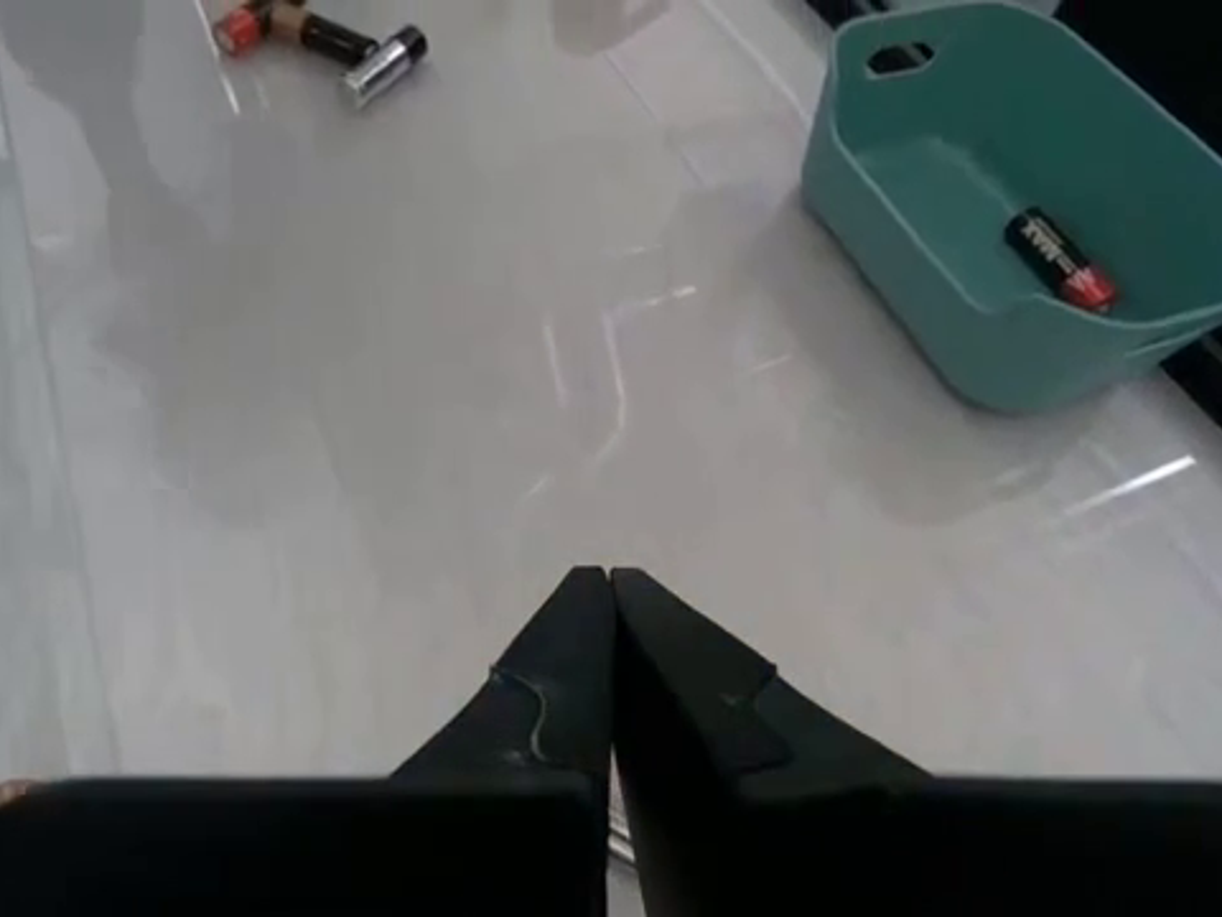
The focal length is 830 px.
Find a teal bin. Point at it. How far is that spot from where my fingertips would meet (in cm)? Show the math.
Where the fingertips would meet: at (602, 604), depth ~ 10.9 cm
Teal bin: at (1047, 177), depth ~ 32.1 cm
Ahead = object depth - fingertip depth = 32.1 - 10.9 = 21.2 cm
Right of the fingertips ~ 19.5 cm
Down from the fingertips ~ -13.1 cm
Distance = sqrt(ahead**2 + right**2 + down**2) = sqrt(21.2**2 + 19.5**2 + (-13.1)**2) = 31.6 cm
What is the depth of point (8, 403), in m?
0.256
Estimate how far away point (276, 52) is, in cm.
35.9
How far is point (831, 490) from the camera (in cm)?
26.3
